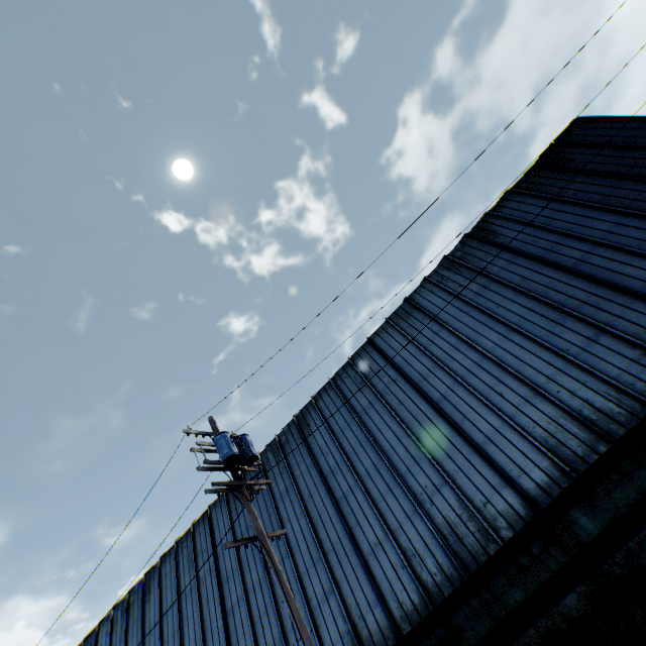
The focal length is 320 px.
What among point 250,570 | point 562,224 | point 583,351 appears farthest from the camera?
point 250,570

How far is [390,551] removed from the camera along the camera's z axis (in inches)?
447

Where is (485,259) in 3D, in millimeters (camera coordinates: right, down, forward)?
(7410, -2885, 14773)

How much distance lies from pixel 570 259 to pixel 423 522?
1116 centimetres

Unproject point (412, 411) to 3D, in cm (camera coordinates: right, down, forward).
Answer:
(370, 366, 1339)

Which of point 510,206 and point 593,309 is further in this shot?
point 510,206

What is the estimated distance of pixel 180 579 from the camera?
16828 millimetres

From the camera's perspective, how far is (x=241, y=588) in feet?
47.0

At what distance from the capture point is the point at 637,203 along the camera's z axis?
11875mm

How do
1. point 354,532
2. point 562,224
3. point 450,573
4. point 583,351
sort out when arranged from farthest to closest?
1. point 562,224
2. point 354,532
3. point 583,351
4. point 450,573

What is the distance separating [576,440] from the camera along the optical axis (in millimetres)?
9688

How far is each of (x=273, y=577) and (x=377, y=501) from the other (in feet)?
19.1

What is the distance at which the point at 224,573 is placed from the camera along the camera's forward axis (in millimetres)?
15281

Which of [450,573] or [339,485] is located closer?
[450,573]

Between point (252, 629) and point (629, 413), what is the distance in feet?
51.3

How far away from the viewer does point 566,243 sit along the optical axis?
503 inches

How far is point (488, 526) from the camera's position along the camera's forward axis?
991cm

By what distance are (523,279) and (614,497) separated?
788 cm

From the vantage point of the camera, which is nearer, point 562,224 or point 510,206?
point 562,224

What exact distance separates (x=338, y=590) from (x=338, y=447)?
5010 millimetres

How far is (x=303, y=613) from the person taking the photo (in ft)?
39.9

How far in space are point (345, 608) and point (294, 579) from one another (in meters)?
2.60

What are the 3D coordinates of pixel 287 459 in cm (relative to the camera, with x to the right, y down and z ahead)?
(-181, 689, 1628)
